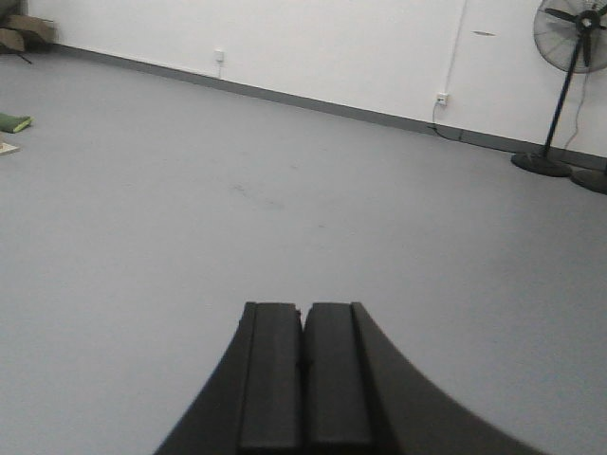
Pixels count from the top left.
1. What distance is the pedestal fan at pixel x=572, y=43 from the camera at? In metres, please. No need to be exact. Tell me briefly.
That's 3.2 meters.
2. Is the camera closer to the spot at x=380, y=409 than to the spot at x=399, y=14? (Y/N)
Y
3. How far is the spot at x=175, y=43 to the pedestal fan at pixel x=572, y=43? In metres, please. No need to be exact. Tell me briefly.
Looks like 3.5 meters.
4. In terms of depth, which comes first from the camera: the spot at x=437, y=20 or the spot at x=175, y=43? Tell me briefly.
The spot at x=437, y=20, by the look of it.
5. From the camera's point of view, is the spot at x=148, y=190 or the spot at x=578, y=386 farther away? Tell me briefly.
The spot at x=148, y=190, I'd say.
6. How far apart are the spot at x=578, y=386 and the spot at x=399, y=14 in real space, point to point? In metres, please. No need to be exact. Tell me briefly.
approx 3.1 meters
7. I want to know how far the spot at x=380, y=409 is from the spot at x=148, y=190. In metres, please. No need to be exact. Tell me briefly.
Roughly 2.4 meters.
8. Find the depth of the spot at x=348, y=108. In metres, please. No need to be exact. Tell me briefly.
It's about 4.1 meters away.
